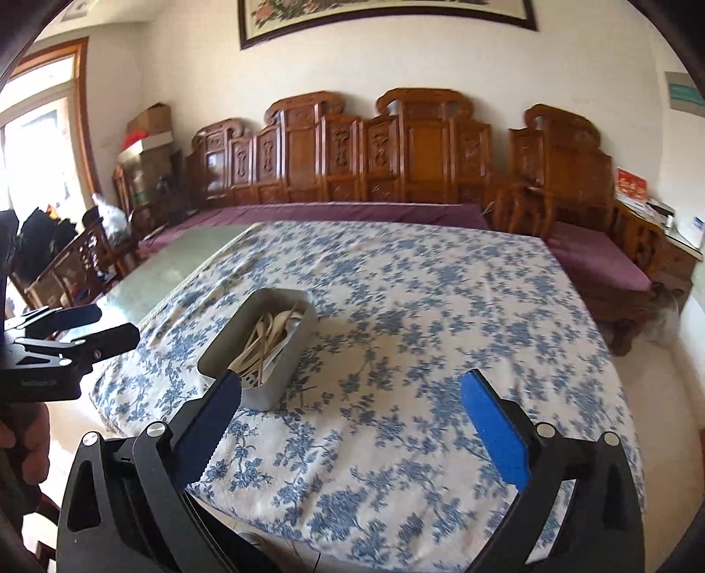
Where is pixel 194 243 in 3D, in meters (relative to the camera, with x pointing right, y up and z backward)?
(-0.586, 0.204, -0.886)

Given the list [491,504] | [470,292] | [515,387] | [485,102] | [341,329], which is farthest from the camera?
[485,102]

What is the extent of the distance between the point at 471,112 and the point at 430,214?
25.30 inches

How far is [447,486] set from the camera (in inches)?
9.02

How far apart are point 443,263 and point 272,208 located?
3.890ft

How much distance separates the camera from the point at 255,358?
404 mm

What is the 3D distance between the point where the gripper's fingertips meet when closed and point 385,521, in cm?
21.0

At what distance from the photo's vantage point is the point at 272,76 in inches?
48.49

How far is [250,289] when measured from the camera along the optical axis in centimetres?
57.8

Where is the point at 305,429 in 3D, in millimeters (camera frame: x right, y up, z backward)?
(-57, -165, -307)

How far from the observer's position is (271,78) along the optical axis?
1.241 meters

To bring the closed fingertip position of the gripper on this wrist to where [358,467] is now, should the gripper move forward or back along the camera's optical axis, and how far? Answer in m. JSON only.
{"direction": "forward", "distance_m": 0.133}

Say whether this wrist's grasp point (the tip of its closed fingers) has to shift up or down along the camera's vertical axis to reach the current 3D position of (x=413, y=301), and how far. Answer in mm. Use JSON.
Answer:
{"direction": "up", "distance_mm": 29}

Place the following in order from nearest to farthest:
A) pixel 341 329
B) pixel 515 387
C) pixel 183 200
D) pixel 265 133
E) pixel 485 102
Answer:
pixel 515 387 < pixel 341 329 < pixel 485 102 < pixel 265 133 < pixel 183 200

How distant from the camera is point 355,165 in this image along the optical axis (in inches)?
53.91

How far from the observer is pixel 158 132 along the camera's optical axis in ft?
4.757

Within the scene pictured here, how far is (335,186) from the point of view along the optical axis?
1.446 meters

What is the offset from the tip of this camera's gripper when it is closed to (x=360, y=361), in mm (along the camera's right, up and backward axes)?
(13, -58, -265)

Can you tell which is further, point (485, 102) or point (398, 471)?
point (485, 102)

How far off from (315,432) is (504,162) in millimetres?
1533

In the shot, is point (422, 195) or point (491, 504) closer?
point (491, 504)

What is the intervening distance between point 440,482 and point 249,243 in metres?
0.785

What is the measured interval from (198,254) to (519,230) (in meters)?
1.081

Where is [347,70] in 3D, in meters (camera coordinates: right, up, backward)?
(-0.020, 1.284, -1.138)

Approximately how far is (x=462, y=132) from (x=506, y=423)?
1475 mm

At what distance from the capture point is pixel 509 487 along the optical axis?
210 millimetres

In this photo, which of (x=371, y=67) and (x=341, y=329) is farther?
(x=371, y=67)
